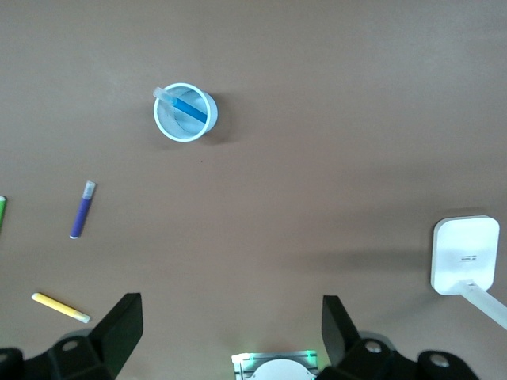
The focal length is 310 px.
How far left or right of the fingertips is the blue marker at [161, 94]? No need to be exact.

Left 0.13 m.

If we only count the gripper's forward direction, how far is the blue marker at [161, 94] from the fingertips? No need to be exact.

Approximately 0.32 m.

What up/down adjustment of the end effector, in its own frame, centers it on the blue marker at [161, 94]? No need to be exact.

Up 0.17 m.

